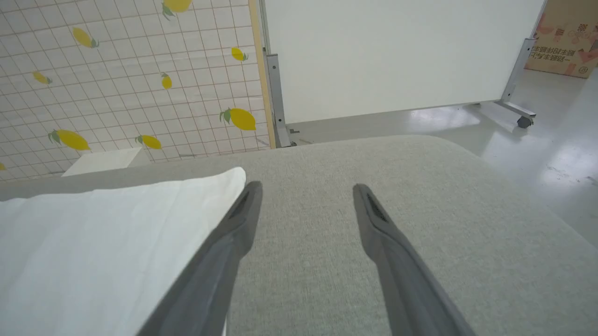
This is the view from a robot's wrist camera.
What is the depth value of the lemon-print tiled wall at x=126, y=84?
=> 27.3 in
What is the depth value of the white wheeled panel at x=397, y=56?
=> 36.2 in
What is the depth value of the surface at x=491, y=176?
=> 11.6 in
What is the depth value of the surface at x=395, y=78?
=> 38.3 in
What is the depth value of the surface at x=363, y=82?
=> 37.9 in
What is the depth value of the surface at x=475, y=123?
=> 43.6 in
